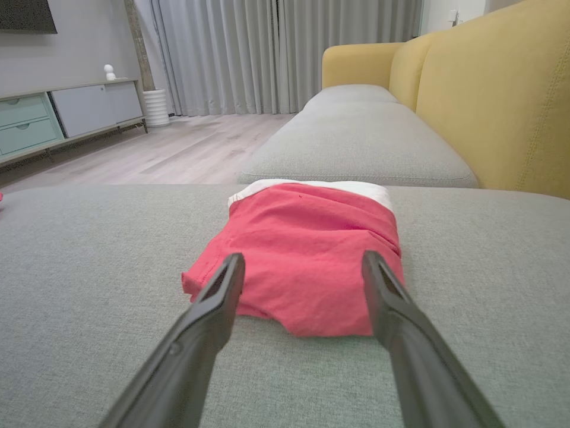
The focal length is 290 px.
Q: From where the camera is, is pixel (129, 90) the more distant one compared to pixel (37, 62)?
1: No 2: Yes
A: 2
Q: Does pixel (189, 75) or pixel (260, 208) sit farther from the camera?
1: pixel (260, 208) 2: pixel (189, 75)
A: 2
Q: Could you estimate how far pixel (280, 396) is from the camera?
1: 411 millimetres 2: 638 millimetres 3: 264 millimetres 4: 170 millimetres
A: 4
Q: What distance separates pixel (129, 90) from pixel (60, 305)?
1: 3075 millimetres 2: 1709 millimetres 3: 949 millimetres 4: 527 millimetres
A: 1
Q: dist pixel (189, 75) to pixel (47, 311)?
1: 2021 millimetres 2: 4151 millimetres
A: 2
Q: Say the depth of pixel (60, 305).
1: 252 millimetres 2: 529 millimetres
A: 1
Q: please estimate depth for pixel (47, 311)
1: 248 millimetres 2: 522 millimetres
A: 1
